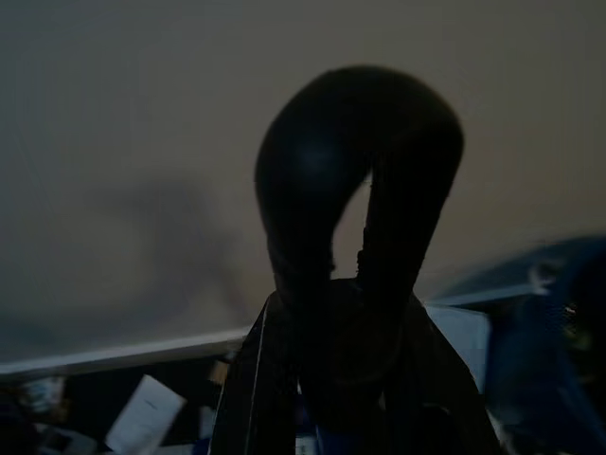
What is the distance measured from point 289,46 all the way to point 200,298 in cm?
38.0

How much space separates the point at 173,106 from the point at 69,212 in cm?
16.2

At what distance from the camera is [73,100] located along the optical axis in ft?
0.803

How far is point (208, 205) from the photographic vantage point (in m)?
0.347

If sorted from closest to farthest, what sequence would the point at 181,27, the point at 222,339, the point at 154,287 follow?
the point at 181,27
the point at 154,287
the point at 222,339

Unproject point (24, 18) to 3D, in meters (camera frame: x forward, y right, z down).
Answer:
(0.202, -0.146, -0.107)

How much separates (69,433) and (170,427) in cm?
16.8

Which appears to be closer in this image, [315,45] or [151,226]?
[315,45]

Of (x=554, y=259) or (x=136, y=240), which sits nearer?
(x=136, y=240)

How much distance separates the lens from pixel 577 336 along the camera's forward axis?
55.5cm

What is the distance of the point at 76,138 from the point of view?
0.889ft

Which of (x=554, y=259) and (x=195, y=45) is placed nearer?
(x=195, y=45)

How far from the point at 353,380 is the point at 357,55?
211mm

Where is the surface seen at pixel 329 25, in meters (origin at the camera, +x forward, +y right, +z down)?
(0.219, 0.015, -0.112)

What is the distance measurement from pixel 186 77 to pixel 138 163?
0.091 meters

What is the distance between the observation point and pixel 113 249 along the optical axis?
1.297ft

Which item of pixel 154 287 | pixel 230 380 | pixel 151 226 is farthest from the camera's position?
pixel 154 287

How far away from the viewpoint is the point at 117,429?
0.649 meters

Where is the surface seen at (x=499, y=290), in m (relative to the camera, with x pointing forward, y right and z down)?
(0.623, 0.320, 0.111)

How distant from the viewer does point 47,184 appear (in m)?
0.307

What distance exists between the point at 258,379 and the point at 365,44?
0.215 meters

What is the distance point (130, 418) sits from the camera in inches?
25.83

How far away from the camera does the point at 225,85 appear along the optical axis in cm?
24.6
